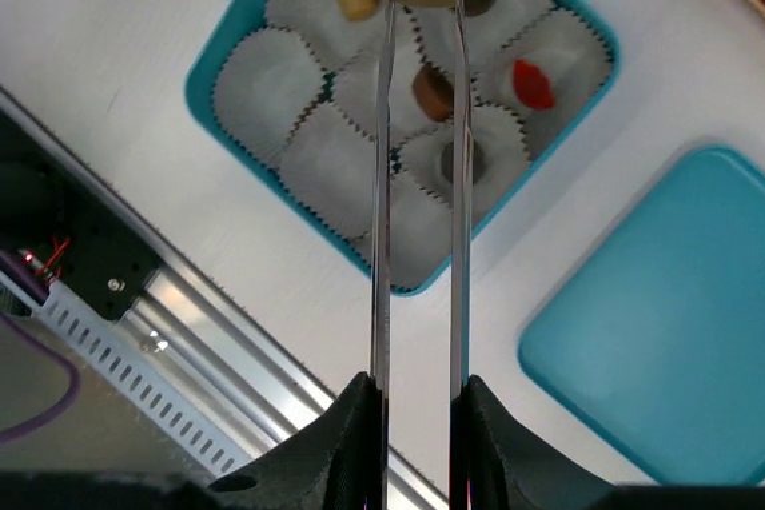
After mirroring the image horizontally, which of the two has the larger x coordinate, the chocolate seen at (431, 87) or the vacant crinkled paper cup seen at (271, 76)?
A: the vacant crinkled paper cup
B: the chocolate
A

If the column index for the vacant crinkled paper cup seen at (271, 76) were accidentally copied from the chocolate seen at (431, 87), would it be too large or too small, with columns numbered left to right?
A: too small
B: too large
B

